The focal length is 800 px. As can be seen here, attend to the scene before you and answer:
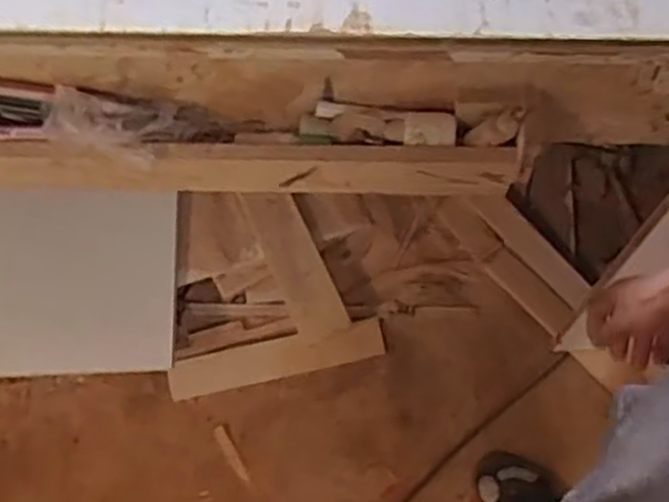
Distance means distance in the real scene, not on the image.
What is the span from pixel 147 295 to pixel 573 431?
71.8cm

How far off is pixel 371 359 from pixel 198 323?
293 millimetres

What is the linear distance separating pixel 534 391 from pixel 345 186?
23.99 inches

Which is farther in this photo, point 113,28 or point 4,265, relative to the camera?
point 4,265

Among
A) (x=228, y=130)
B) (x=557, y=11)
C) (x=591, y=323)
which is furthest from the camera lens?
(x=228, y=130)

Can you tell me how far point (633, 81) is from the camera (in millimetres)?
776

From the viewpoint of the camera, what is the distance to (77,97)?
2.608 ft

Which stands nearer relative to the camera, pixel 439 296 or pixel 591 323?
pixel 591 323

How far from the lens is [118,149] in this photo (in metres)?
0.82

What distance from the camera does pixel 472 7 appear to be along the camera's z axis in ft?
2.08

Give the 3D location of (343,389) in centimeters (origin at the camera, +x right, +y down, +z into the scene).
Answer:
(1.7, 23.1, 132.0)

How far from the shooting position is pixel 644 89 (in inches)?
30.96

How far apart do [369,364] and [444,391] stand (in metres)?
0.13

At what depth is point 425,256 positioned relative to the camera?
4.448ft

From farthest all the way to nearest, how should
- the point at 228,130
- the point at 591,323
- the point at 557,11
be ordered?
the point at 228,130 > the point at 591,323 > the point at 557,11

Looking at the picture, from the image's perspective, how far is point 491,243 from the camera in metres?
1.34

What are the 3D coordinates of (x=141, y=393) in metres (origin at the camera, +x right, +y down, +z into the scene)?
(-0.315, 0.236, 1.329)

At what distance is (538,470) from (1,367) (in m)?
0.84

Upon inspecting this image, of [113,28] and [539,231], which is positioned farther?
[539,231]

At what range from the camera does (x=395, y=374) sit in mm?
1322

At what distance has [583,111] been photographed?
33.10 inches

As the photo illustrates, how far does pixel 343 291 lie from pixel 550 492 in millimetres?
465

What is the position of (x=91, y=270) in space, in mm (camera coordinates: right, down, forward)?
(-382, 33, 1300)
